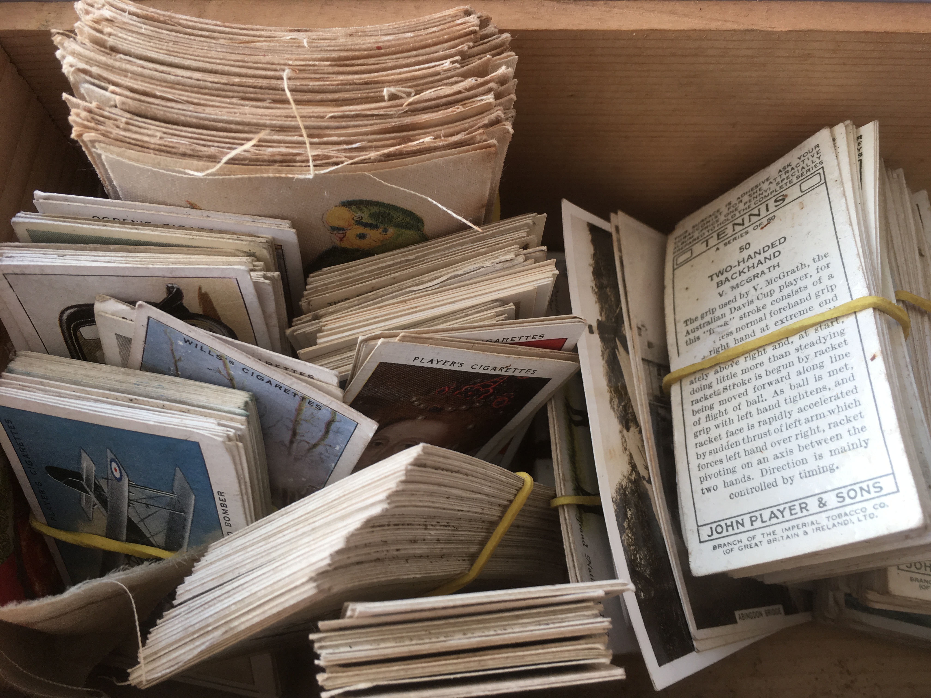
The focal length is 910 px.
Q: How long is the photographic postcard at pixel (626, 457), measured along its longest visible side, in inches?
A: About 3.3 in.
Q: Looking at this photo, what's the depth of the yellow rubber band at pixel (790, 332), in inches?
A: About 5.8 in.
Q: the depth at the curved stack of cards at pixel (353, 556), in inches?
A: About 4.7 in.
